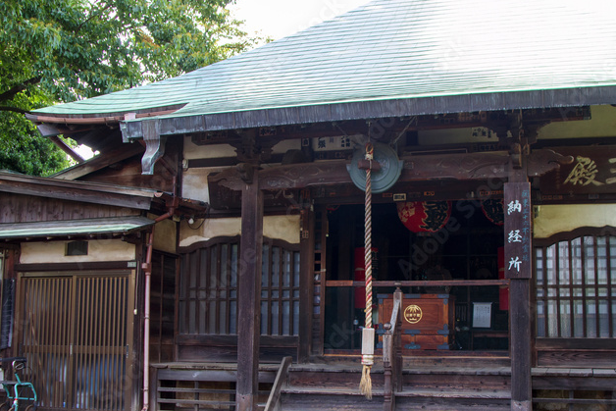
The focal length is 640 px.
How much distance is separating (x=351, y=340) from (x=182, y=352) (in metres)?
2.79

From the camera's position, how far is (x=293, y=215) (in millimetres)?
9446

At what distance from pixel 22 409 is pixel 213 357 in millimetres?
2708

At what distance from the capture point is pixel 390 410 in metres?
7.28

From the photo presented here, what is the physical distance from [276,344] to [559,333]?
3895 mm

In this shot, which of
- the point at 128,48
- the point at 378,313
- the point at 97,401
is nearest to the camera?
the point at 97,401

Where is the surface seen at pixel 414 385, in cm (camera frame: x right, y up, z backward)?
(134, -227, -787)

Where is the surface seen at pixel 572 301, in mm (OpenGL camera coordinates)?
(3373, -1224, -7925)

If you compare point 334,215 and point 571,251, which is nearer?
point 571,251

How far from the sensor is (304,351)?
894 cm

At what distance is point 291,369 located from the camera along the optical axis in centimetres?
832

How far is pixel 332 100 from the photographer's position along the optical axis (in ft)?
23.2

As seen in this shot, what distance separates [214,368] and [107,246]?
2269 millimetres

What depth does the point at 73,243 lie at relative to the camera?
931 centimetres

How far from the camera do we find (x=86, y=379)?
28.9 ft

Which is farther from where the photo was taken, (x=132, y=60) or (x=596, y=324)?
(x=132, y=60)

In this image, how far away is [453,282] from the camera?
841 cm

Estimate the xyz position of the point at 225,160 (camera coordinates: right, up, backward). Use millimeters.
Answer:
(-1240, 669, -9808)

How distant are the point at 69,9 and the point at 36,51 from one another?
161 cm

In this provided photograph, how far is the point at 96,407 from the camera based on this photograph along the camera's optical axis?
8700mm

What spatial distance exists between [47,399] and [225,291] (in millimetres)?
2847

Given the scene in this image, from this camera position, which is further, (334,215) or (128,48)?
(128,48)

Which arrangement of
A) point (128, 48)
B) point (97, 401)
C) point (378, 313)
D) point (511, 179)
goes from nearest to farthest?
point (511, 179) < point (97, 401) < point (378, 313) < point (128, 48)
